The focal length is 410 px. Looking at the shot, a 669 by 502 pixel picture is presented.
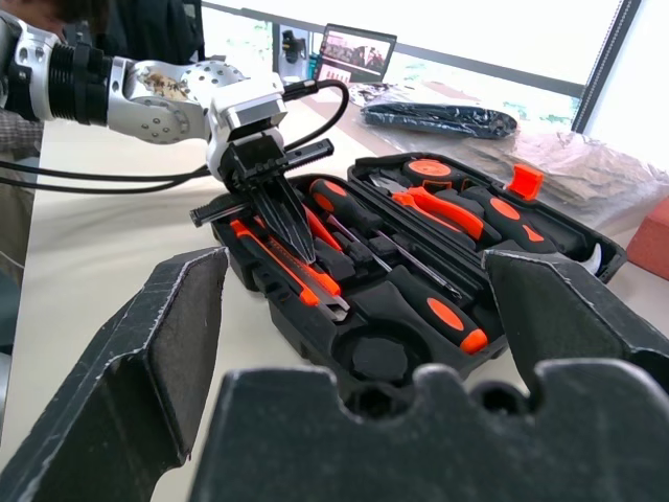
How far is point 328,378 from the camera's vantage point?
5.1 cm

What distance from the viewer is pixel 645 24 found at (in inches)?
30.62

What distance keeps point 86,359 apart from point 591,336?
0.077 metres

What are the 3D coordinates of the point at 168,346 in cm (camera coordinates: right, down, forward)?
(-2.5, 1.5, 6.4)

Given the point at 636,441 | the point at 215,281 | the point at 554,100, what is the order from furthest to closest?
the point at 554,100, the point at 215,281, the point at 636,441

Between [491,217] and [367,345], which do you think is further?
[491,217]

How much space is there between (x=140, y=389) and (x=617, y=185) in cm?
55.4

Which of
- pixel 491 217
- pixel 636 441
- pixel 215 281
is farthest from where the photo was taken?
pixel 491 217

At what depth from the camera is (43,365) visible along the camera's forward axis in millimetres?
234

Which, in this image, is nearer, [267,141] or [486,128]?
[267,141]

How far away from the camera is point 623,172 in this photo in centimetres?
50.3

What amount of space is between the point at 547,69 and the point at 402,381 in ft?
3.226

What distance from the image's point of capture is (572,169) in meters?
0.493

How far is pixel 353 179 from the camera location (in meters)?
0.406

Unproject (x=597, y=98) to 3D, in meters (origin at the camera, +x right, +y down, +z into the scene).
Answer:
(0.569, -0.319, 0.869)

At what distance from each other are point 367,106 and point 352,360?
0.498 metres

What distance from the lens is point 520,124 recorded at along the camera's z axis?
0.630 metres

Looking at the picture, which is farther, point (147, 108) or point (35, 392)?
point (147, 108)

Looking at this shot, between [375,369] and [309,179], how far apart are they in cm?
22.7

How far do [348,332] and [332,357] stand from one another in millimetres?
25

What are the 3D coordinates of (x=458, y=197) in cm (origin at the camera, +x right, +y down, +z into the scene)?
(12.4, -5.0, 39.8)

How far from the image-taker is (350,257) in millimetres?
311

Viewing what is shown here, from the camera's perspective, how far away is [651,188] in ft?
1.618
